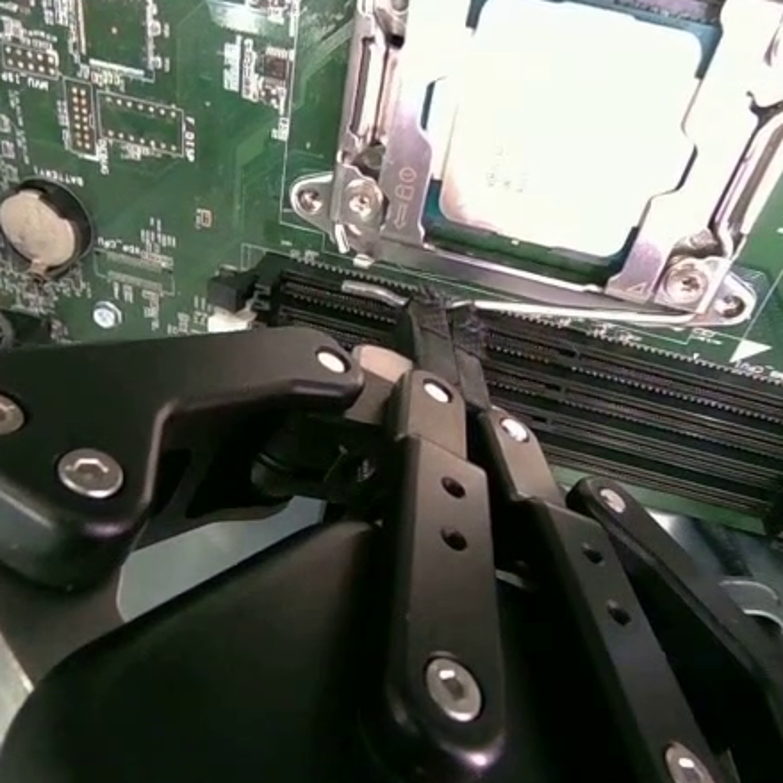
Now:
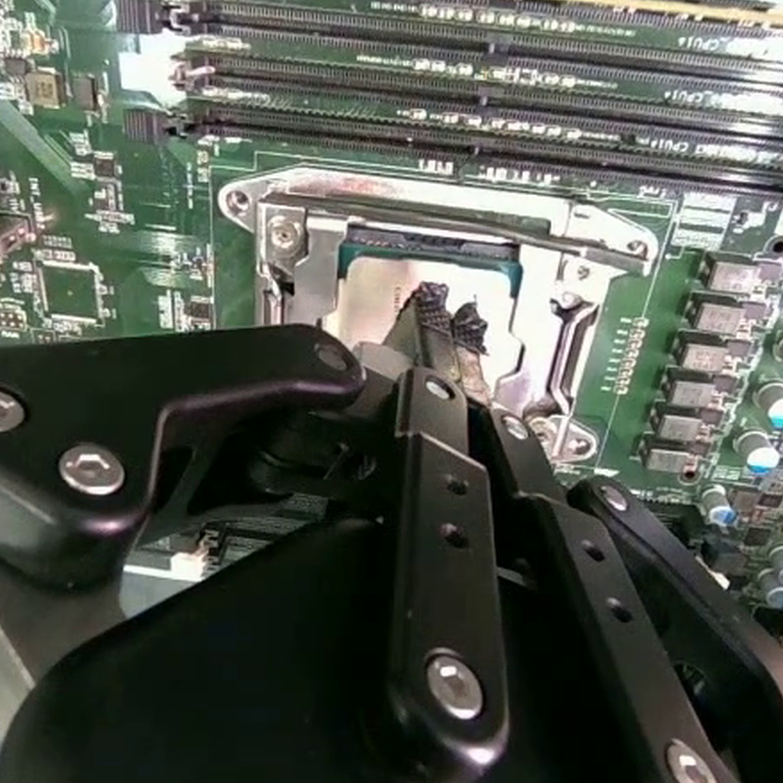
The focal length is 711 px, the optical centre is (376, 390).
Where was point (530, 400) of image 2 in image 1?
[684, 234]
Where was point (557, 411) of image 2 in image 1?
[716, 252]
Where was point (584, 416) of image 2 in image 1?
[746, 266]
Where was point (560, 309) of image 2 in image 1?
[756, 106]
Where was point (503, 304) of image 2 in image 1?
[684, 86]
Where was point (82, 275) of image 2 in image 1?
[132, 5]
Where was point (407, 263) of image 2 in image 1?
[563, 12]
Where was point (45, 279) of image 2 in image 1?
[84, 6]
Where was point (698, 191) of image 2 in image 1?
out of view
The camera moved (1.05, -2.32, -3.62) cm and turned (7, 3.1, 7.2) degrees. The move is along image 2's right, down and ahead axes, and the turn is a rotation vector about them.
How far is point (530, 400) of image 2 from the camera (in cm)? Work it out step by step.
In image 1: (684, 234)
Lens distortion: small
With the camera's turn undone = (684, 234) rotated by (-7, -3.1, -7.2) degrees = (618, 292)
Disparity in y = 292 - 400 = -108 px
Pixels from centre = 292 - 390 = -98 px
Depth = (focal length × move down - pixels from centre × move ahead) / disparity = (711 × (-2.32) - (-98) × (-3.62)) / (-108) = (-1649.52 - 354.76) / (-108) = -2004.28 / (-108) = 18.6 cm
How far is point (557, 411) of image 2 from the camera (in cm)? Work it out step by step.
In image 1: (716, 252)
Lens distortion: small
With the camera's turn undone = (716, 252) rotated by (-7, -3.1, -7.2) degrees = (650, 305)
Disparity in y = 305 - 411 = -106 px
Pixels from centre = 305 - 390 = -85 px
Depth = (focal length × move down - pixels from centre × move ahead) / disparity = (711 × (-2.32) - (-85) × (-3.62)) / (-106) = (-1649.52 - 307.7) / (-106) = -1957.22 / (-106) = 18.5 cm
